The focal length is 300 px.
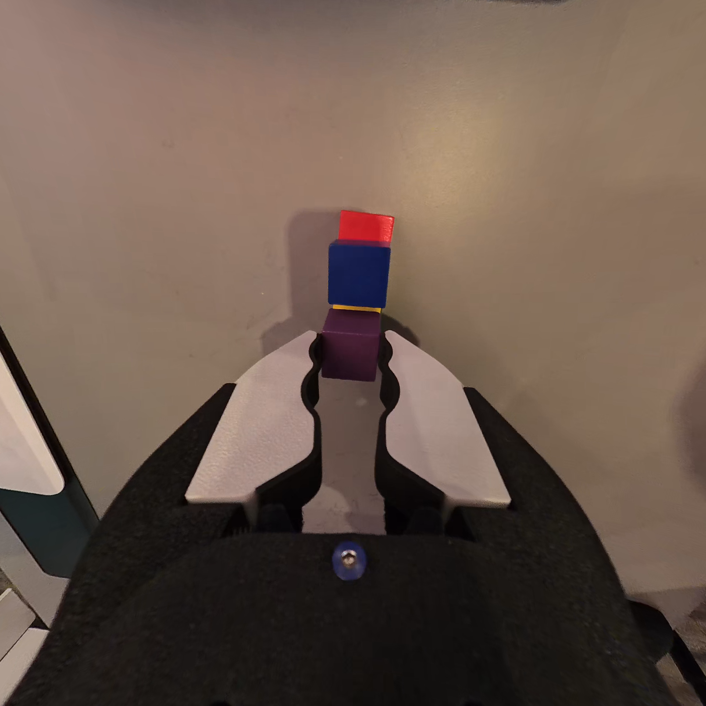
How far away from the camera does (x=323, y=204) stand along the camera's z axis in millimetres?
160

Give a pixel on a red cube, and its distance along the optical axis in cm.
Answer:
(366, 226), 13.7 cm

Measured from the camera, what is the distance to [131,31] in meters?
0.136

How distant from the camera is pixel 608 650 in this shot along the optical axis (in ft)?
0.141

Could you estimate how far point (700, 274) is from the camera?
15.5 cm

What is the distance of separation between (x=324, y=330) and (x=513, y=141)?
0.127 metres

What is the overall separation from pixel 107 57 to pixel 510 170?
0.659 ft

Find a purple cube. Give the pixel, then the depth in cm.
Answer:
(350, 353), 12.8 cm

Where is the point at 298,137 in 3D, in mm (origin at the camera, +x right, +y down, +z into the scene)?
(-27, -107, 148)

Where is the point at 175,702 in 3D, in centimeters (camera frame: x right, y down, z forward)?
(-2.2, 4.3, 3.6)

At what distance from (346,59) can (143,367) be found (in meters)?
0.224

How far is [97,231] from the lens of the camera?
178 mm

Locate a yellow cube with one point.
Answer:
[357, 308]

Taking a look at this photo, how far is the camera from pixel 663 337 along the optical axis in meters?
0.170

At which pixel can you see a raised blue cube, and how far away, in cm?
(359, 273), 12.4 cm

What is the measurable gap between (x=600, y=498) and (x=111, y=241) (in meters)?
0.383

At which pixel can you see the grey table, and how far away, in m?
[153,191], 0.165 m

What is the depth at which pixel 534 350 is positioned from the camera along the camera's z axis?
0.182m

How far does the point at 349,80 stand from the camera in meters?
0.136

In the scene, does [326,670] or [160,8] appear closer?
[326,670]

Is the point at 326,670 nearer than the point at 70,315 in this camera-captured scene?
Yes

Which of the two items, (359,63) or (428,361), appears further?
(359,63)
